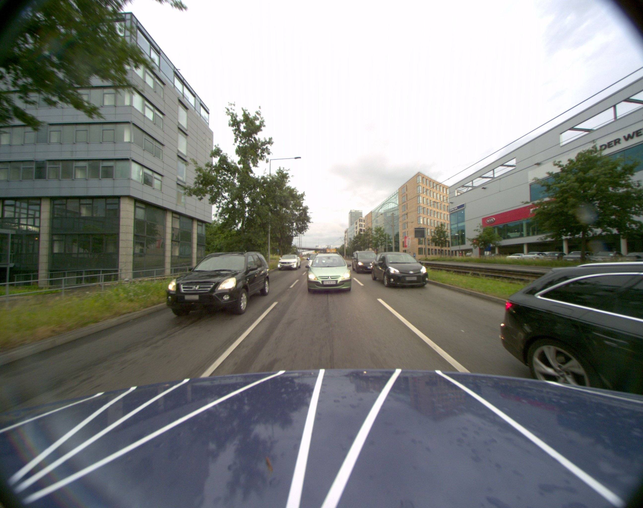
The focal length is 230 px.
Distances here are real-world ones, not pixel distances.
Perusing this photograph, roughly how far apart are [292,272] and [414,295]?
42.6 feet

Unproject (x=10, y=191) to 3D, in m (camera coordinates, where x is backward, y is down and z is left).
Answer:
(-20.74, -5.99, 28.67)

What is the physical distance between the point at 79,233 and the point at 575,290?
31.2 meters

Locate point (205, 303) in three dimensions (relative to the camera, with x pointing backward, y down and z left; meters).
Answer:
(-5.13, 1.07, 2.67)

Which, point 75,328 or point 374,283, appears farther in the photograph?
point 374,283

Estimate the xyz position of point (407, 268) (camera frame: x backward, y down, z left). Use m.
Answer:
(-9.25, 0.48, -3.48)

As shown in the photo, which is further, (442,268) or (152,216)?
(152,216)

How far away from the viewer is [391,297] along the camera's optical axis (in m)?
8.12

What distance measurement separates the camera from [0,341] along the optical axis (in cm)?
381

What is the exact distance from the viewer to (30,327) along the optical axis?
14.4ft

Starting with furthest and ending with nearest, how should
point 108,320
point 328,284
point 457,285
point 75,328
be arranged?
1. point 457,285
2. point 328,284
3. point 108,320
4. point 75,328

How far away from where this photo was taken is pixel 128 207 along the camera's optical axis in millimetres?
20657

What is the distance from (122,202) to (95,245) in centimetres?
856

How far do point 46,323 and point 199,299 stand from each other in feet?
10.8

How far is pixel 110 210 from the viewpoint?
77.9 feet

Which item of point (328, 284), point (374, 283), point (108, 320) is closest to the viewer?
point (108, 320)

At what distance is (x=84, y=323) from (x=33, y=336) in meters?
0.79

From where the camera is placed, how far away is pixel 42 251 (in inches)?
819

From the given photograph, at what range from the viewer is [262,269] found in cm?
825

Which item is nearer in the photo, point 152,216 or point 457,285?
point 457,285

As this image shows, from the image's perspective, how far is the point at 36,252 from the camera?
22245mm

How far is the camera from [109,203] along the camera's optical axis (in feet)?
73.9

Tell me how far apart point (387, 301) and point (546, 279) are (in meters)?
4.99
